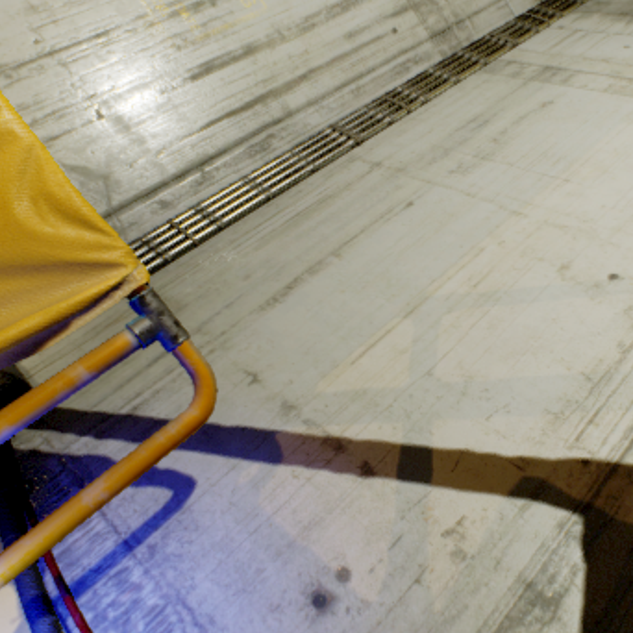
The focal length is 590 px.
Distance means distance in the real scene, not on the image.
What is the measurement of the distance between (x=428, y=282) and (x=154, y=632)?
190cm

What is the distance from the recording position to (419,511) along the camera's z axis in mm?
2145

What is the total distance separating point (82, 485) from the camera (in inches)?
108

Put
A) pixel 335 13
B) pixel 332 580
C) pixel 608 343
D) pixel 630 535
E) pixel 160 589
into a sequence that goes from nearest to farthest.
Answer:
pixel 630 535 → pixel 332 580 → pixel 160 589 → pixel 608 343 → pixel 335 13

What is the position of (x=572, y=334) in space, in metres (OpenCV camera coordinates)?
(1.16, 0.08, 2.51)

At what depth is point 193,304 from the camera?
351 cm

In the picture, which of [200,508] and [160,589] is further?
[200,508]

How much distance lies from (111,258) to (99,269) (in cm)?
6

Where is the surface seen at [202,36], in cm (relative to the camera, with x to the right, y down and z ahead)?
(-78, -203, 441)

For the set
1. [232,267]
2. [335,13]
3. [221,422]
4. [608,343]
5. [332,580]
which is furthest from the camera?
[335,13]

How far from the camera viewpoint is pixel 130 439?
9.41 ft

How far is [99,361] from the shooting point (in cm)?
216

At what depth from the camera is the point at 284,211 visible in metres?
4.01

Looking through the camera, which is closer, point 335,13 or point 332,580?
point 332,580

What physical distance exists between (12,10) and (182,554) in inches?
139

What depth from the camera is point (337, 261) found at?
3.42 m

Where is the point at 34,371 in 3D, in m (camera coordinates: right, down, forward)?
(-1.44, 0.28, 3.46)

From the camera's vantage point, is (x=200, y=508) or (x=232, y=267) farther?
(x=232, y=267)

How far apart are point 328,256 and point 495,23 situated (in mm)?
3546

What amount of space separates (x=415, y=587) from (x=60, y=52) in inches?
152

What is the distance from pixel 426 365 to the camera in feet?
8.68

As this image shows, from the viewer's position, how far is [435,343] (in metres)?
2.73

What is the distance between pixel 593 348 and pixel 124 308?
260 cm
